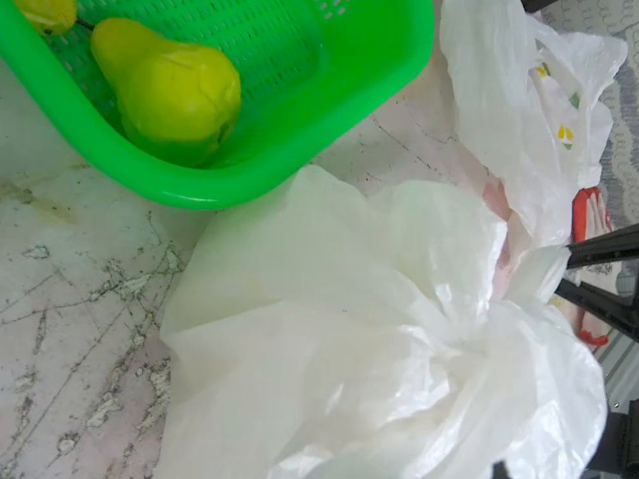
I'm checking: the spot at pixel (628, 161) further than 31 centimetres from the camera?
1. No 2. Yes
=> 2. Yes
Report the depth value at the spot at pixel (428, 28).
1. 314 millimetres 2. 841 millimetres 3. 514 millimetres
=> 1. 314 millimetres
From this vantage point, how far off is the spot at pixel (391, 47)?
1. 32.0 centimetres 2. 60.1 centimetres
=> 1. 32.0 centimetres
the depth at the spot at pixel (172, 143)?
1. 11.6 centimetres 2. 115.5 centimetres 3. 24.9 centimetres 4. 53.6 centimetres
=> 3. 24.9 centimetres
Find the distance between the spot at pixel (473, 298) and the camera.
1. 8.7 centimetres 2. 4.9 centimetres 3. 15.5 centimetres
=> 3. 15.5 centimetres
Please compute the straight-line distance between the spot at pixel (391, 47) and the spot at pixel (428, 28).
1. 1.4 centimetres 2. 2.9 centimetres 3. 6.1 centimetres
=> 2. 2.9 centimetres
